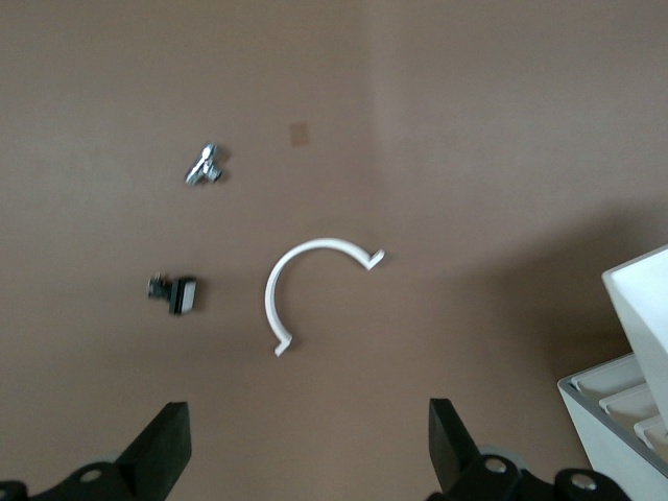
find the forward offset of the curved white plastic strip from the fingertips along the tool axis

14.8 inches.

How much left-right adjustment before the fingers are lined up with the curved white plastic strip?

0.4 inches to the right.

